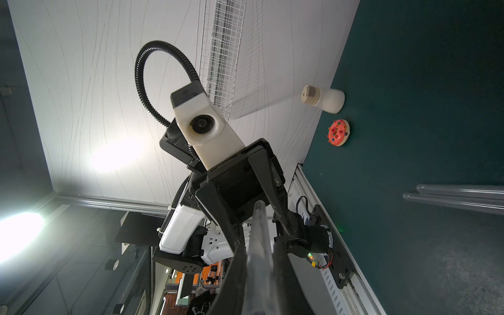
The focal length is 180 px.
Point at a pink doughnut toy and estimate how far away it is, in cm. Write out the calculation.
Position in the image: (338, 135)
Opposite edges: (328, 131), (349, 134)
Span in the image = √((349 − 328)² + (134 − 131)²) = 21 px
Physical span ≈ 5.8 cm
Distance from the camera = focal length × physical span / span in the image = 180 × 5.8 / 21 = 49.7 cm
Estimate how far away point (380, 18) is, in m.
0.423
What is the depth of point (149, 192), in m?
0.726
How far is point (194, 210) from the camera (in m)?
0.349
